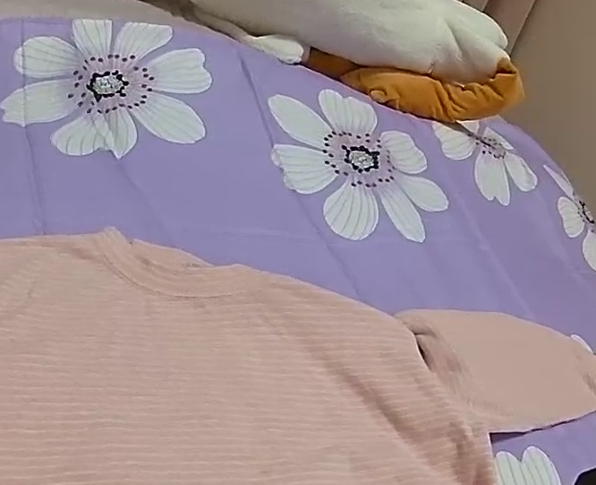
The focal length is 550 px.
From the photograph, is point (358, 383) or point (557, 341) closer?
point (358, 383)

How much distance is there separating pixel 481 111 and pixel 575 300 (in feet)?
0.998

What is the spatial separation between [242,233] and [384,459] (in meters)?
0.235

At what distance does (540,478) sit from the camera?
391 millimetres

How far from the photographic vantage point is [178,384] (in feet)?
1.004

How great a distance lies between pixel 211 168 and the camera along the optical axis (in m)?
0.540

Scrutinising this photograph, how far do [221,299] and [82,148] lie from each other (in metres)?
0.228

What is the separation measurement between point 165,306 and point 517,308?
16.34 inches

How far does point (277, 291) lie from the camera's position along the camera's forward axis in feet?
1.316

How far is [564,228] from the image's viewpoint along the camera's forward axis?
872 mm

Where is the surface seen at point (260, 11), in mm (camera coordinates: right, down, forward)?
(-38, -345, 766)

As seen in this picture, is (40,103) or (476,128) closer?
(40,103)

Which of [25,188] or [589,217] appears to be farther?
[589,217]

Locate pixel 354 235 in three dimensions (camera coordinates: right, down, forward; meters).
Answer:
(0.057, -0.008, 0.554)

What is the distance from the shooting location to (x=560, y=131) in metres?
1.526

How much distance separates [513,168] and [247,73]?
1.543ft

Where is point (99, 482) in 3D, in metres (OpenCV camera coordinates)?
(-0.095, 0.114, 0.234)

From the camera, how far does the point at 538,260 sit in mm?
735

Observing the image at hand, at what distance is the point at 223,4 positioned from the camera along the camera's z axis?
78.3 cm

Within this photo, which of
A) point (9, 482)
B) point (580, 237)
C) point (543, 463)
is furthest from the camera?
point (580, 237)

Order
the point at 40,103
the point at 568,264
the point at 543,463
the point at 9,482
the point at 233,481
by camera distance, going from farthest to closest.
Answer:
1. the point at 568,264
2. the point at 40,103
3. the point at 543,463
4. the point at 233,481
5. the point at 9,482

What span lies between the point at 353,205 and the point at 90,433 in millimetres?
397

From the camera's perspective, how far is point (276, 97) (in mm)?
662
